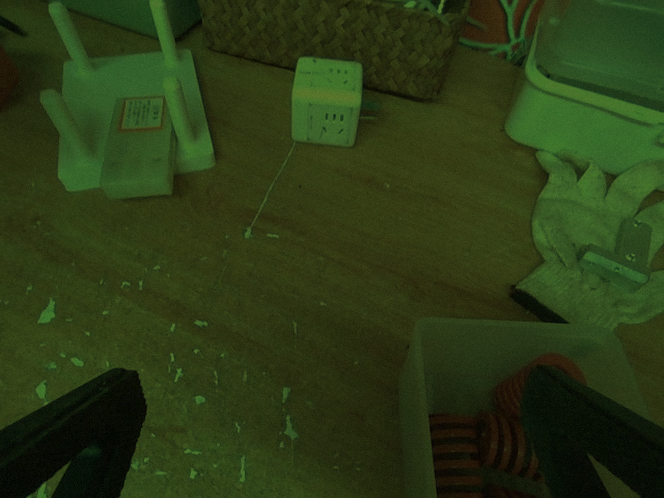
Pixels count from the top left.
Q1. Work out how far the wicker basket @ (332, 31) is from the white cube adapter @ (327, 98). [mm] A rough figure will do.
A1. 95 millimetres.

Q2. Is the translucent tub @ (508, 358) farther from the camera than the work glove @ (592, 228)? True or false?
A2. False.

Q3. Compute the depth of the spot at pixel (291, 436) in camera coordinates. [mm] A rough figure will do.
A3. 234 millimetres.

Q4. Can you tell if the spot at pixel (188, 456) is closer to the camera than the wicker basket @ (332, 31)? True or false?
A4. True.

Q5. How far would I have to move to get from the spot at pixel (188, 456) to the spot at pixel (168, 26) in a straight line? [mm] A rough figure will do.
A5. 357 millimetres.

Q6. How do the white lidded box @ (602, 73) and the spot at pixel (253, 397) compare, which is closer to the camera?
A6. The spot at pixel (253, 397).

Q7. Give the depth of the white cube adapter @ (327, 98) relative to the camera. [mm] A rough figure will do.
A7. 326 millimetres.

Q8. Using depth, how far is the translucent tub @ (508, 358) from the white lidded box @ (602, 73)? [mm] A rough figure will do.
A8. 246 millimetres.

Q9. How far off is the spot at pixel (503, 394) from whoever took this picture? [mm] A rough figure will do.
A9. 238 millimetres.

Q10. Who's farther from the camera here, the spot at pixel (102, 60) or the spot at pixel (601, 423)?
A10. The spot at pixel (102, 60).

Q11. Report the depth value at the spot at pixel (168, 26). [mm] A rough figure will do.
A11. 367 millimetres.

